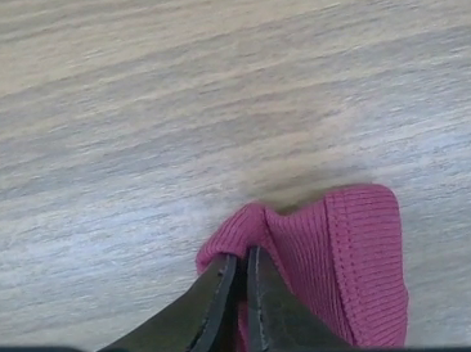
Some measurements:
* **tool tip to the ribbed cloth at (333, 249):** 26 mm.
